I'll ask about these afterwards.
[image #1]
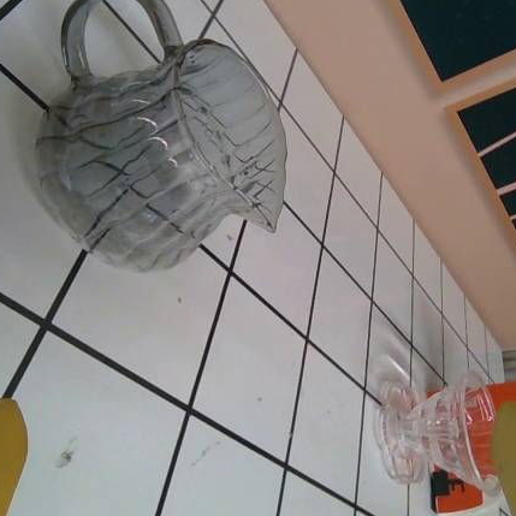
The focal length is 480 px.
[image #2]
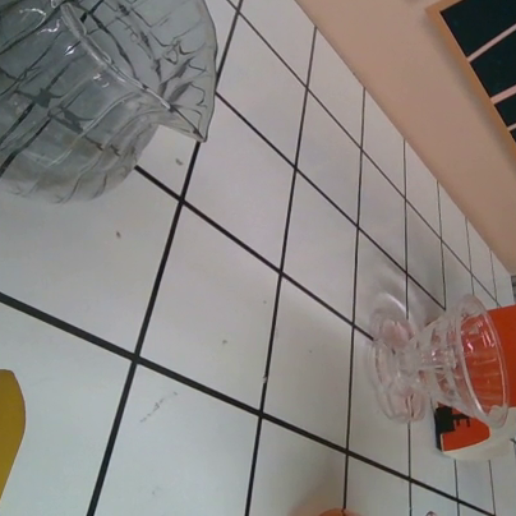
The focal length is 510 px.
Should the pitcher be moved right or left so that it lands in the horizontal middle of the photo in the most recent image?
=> right
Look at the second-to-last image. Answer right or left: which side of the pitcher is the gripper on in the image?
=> right
